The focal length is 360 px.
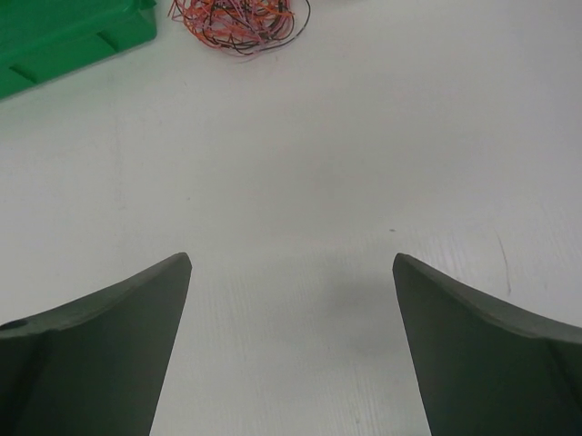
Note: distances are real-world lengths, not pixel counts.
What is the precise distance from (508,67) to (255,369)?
367 mm

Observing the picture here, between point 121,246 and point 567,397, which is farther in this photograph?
point 121,246

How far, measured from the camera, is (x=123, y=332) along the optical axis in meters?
0.094

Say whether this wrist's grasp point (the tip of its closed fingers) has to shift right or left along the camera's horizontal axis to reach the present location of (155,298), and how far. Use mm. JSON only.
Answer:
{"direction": "left", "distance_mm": 43}

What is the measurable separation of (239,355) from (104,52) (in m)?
0.390

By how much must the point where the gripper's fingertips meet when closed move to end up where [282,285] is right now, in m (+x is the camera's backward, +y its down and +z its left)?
(-0.191, 0.043, 0.008)

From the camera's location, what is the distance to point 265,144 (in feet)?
1.209

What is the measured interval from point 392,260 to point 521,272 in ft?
0.344

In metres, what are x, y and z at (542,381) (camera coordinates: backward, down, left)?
(-0.061, 0.028, -0.043)

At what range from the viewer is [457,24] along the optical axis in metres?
0.343

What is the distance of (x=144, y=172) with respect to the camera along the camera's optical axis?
0.400 metres

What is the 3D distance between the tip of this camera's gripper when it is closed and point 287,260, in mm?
195

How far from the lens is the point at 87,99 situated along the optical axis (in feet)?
1.442

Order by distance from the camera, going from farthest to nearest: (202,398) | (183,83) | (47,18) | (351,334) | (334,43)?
(47,18), (183,83), (334,43), (202,398), (351,334)

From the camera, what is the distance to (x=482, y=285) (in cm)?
29.9

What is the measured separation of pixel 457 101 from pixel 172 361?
37.6 cm

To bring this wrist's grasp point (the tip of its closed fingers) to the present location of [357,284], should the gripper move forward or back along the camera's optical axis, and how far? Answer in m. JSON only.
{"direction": "forward", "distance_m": 0.175}

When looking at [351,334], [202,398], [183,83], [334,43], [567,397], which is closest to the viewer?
[567,397]

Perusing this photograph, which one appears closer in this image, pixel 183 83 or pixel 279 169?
pixel 279 169

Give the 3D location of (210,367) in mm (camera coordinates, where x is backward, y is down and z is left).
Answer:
(-345, 141, 80)

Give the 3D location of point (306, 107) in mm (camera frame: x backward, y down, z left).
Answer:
(-365, -119, -14)

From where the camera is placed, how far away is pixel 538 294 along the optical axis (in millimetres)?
289

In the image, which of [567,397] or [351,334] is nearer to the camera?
[567,397]

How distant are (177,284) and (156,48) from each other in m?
0.391

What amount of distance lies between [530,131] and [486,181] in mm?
58

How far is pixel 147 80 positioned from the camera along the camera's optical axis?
1.382 feet

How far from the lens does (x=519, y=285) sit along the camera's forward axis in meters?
0.293
